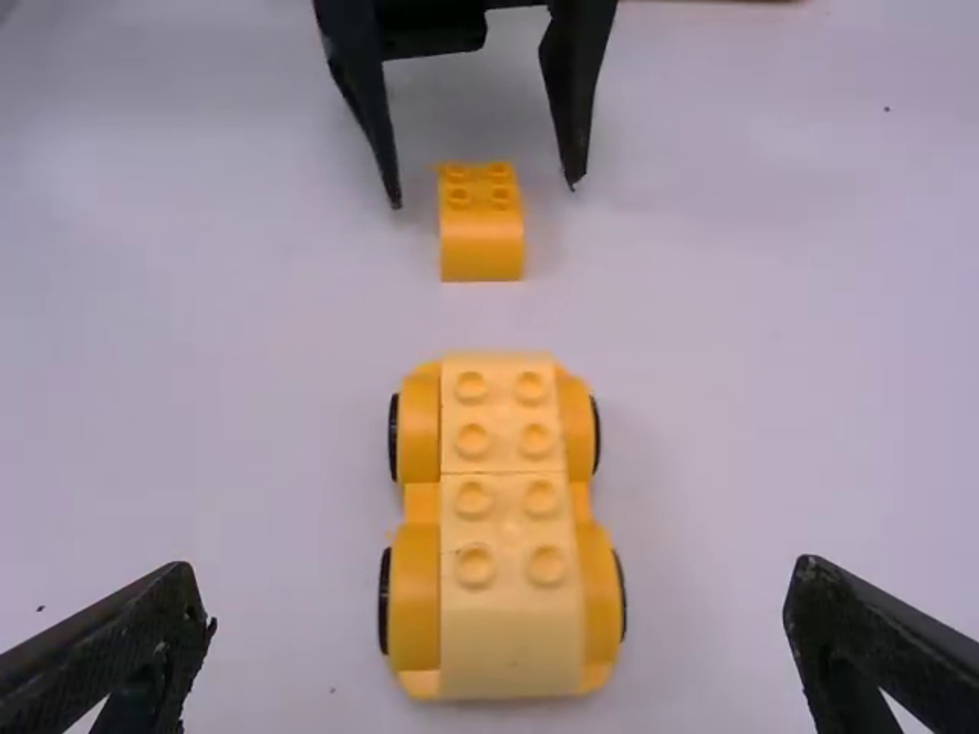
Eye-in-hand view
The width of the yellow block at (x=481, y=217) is 3 cm.
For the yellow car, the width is 5 cm.
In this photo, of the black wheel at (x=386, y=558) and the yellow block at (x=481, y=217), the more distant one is the yellow block.
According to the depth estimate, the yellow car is 13 cm from the camera.
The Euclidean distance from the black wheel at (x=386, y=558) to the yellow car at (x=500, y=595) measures 3 cm.
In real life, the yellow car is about 9 cm long.
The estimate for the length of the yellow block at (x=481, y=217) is 5 cm.
